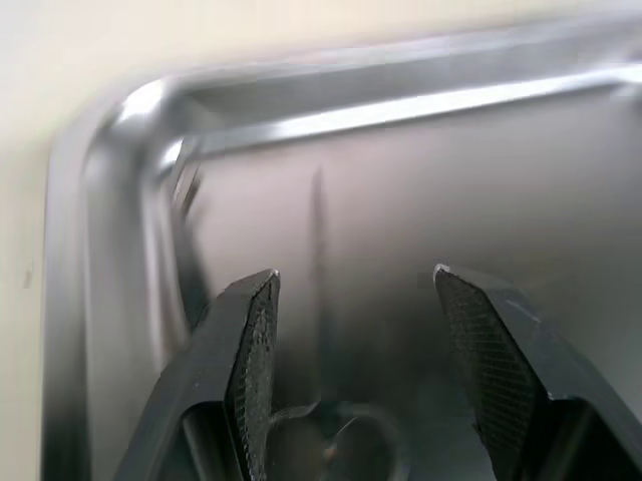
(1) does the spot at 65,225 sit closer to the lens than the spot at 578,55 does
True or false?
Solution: True
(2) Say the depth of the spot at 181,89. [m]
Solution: It's roughly 0.166 m from the lens.
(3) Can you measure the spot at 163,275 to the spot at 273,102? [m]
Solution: Estimated: 0.095 m.
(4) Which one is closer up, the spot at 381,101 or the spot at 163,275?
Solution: The spot at 163,275, I think.
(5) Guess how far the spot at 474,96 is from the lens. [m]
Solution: 0.209 m, roughly.
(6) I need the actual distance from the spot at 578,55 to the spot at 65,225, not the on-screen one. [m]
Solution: That's roughly 0.265 m.
